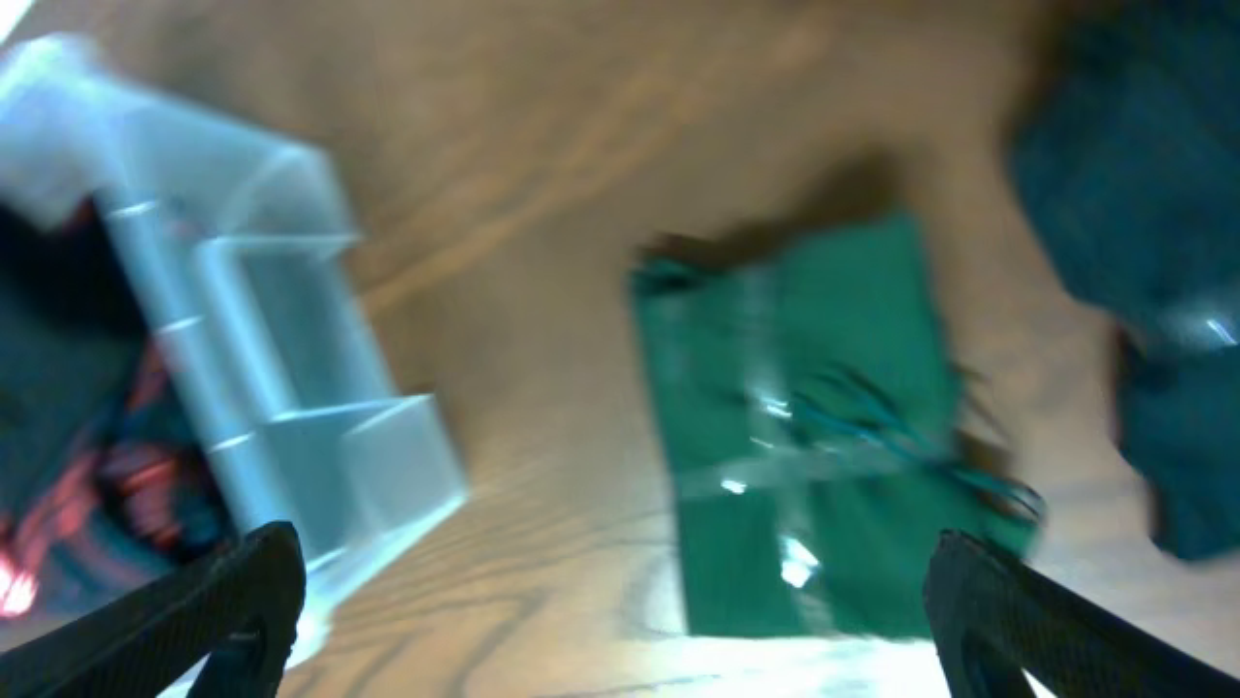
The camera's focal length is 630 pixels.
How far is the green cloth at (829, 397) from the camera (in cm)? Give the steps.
Physical size ≈ 15.7 cm
Edge pixels: (802, 239), (870, 633)
Size in pixels = √((870 − 802)² + (633 − 239)²) = 400 px
Depth = focal length × physical size ÷ size in pixels = 630 × 15.7 ÷ 400 = 24.7 cm
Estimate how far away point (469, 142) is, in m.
0.338
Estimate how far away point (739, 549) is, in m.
0.272
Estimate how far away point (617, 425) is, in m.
0.327
